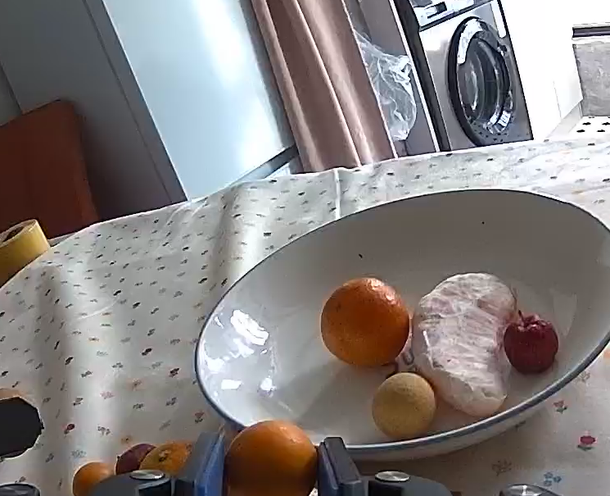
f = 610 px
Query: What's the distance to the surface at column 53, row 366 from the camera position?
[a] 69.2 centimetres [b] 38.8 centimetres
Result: [b]
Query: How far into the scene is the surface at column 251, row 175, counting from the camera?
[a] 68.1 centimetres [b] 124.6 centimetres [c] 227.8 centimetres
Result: [b]
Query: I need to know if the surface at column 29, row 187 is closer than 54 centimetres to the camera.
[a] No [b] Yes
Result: [a]
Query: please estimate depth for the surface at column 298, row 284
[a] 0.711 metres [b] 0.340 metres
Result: [b]
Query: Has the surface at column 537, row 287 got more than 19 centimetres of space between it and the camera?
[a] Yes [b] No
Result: [a]
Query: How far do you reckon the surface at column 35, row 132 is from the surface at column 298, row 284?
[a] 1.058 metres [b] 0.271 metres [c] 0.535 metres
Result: [a]
